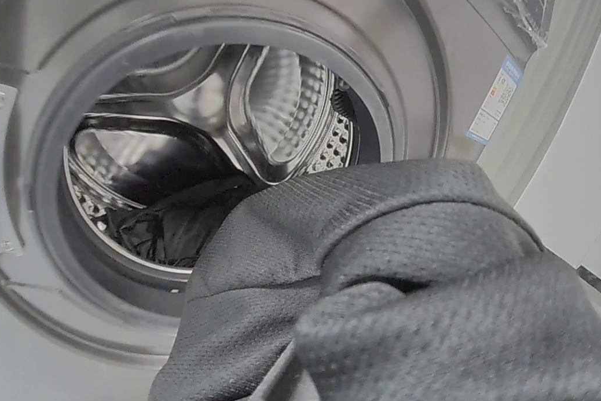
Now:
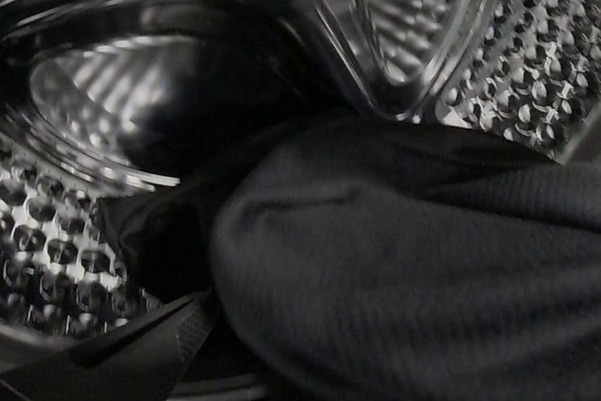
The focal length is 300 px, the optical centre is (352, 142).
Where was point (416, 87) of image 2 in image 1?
[285, 168]
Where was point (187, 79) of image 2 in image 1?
[160, 155]
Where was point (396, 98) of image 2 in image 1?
[272, 175]
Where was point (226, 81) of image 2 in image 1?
[180, 158]
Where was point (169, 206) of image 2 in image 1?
[143, 216]
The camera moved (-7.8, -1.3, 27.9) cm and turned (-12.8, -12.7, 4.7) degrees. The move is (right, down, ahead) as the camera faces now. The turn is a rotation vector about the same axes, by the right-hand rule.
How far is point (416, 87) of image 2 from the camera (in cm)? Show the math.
Same point in image 1: (285, 168)
Lens distortion: small
With the camera's turn undone = (285, 168) rotated by (12.8, 12.7, -4.7) degrees = (352, 103)
Parallax in x = 352 - 416 = -64 px
Pixels from centre = 352 - 352 = 0 px
Depth = (focal length * move right - pixels from centre * move ahead) / parallax = (300 * (-7.8) - 0 * 27.9) / (-64) = (-2340 - 0) / (-64) = -2340 / (-64) = 36.6 cm
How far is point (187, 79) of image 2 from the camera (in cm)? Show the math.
Same point in image 1: (160, 155)
Lens distortion: too large to triangulate
Depth ≈ 23.2 cm
